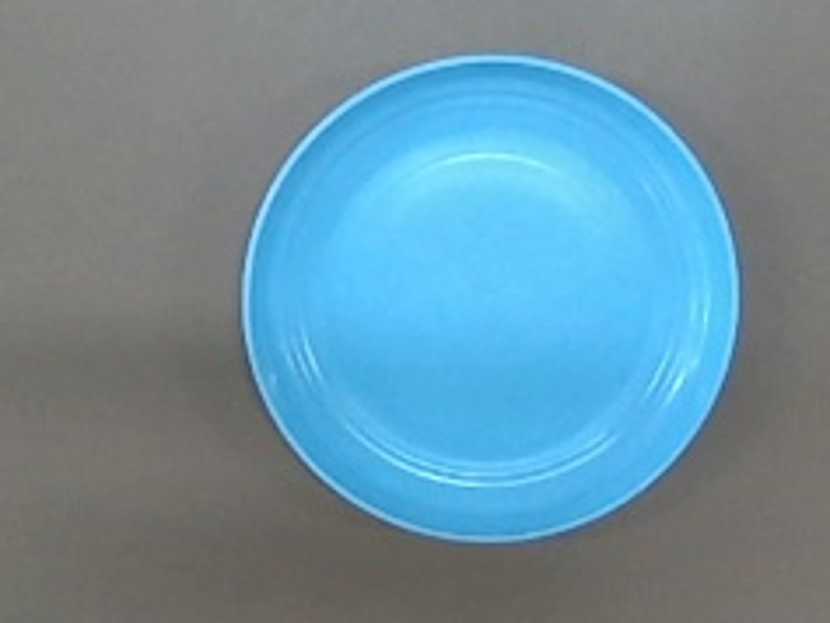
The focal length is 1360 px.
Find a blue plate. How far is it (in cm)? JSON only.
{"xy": [492, 299], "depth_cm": 55.9}
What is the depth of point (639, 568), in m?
0.586
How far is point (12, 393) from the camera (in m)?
0.569
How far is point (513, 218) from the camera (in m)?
0.555
